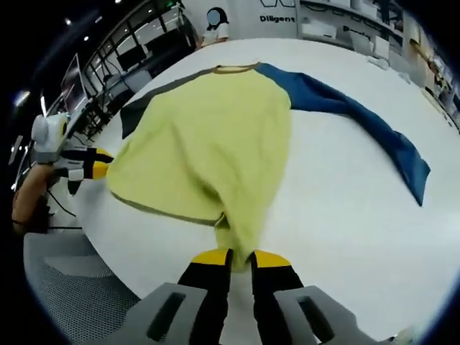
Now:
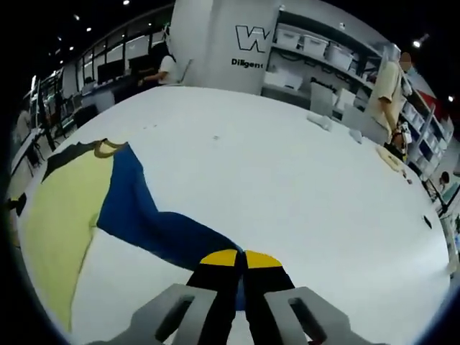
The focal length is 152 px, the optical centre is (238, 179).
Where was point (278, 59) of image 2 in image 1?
[307, 11]
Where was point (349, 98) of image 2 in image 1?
[384, 45]
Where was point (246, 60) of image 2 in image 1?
[274, 16]
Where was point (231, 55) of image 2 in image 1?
[258, 13]
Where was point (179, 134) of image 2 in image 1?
[298, 61]
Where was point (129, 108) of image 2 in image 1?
[205, 56]
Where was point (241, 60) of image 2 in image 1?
[270, 15]
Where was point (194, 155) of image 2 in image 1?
[328, 73]
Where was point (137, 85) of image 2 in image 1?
[172, 57]
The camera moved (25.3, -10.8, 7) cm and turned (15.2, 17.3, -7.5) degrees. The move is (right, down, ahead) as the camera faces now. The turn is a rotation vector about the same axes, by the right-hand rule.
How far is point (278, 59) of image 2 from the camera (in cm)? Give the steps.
Same point in image 1: (307, 11)
Lens distortion: too large to triangulate
Estimated depth ≈ 172.3 cm
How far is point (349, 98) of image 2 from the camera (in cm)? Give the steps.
Same point in image 1: (384, 45)
Lens distortion: too large to triangulate
Estimated depth ≈ 141.8 cm
